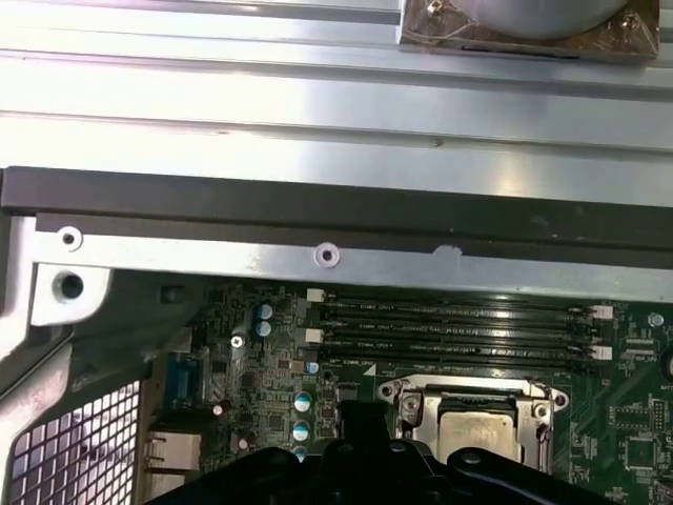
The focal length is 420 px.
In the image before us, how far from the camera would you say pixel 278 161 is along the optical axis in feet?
0.846

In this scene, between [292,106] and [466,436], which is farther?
[292,106]

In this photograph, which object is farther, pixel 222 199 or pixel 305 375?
pixel 305 375

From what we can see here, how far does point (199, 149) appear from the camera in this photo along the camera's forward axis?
0.257m

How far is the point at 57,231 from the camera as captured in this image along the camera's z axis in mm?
80

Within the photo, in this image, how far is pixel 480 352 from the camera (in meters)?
0.224

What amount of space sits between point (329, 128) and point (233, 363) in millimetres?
151

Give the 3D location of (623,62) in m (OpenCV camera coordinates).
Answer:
(0.183, -0.123, 0.261)

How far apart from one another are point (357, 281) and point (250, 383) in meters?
0.165

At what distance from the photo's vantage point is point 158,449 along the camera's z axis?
0.632 feet

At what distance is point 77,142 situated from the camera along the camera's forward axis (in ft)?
0.840

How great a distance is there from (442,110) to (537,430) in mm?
193

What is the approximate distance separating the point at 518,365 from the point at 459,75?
17.9 centimetres

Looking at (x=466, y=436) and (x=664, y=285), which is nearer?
(x=664, y=285)

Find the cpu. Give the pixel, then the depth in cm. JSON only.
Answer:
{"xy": [475, 433], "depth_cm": 21.4}

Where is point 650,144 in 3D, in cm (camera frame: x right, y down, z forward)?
(20.0, -7.1, 26.1)

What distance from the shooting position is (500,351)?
0.224m

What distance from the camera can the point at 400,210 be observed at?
7.9cm
